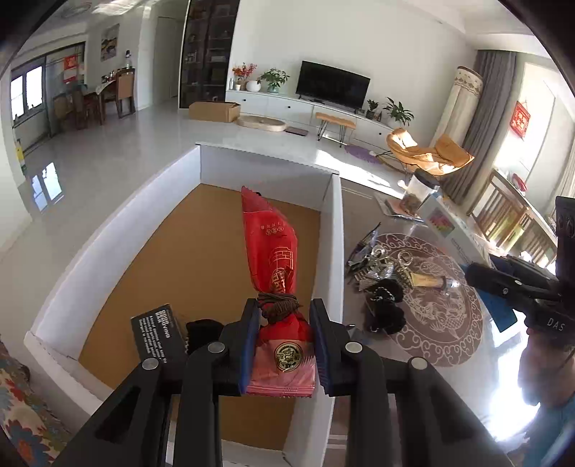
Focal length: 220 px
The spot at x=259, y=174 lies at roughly 441mm from the camera.
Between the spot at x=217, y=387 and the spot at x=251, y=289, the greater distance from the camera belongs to the spot at x=251, y=289.
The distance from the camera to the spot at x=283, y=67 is 2145mm.
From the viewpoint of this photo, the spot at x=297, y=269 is 360mm away.
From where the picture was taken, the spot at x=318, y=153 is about 2067mm away.
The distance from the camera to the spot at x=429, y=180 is 472mm.
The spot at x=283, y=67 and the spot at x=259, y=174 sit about 2776mm from each other.
